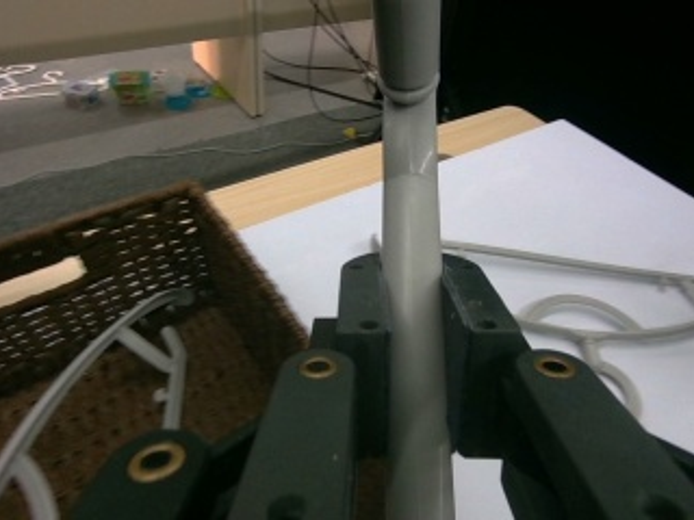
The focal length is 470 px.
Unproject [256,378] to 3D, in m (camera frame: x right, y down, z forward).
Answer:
(-0.070, 0.093, 0.371)

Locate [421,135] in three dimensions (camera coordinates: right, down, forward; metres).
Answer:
(0.021, -0.034, 0.128)

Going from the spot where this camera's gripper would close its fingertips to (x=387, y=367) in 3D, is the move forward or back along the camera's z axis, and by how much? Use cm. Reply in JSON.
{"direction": "back", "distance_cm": 3.3}

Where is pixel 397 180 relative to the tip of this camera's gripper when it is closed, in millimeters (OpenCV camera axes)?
(-2, -27, 11)

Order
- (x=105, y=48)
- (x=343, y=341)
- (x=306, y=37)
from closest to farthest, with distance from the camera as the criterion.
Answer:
(x=343, y=341), (x=105, y=48), (x=306, y=37)

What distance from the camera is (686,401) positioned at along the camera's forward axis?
0.400 m

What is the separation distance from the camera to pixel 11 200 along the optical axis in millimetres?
1418

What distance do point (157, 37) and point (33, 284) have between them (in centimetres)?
132.1

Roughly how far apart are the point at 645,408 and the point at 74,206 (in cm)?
151.2

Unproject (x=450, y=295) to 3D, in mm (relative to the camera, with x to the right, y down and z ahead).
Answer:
(20, 7, 89)

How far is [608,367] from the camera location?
413mm

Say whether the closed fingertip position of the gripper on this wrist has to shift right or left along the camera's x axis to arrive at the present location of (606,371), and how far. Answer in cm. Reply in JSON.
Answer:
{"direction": "right", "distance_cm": 21.6}

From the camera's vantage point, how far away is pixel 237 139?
175.1 centimetres

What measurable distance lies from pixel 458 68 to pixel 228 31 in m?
0.777

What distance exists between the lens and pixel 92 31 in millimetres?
1377

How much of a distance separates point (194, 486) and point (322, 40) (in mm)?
2241

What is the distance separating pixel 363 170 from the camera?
0.611 meters

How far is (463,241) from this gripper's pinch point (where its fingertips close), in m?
0.420

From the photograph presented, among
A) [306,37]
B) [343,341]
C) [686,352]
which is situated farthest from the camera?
[306,37]

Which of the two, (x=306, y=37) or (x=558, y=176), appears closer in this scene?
(x=558, y=176)

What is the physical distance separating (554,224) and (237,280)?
1.300ft

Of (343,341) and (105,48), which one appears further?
(105,48)

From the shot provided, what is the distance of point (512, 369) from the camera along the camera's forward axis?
71mm

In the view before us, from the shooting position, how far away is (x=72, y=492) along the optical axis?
0.995 ft

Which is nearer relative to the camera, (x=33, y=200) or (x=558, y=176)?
(x=558, y=176)

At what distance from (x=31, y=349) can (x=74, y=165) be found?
1.417 m

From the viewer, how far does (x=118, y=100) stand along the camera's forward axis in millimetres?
1829
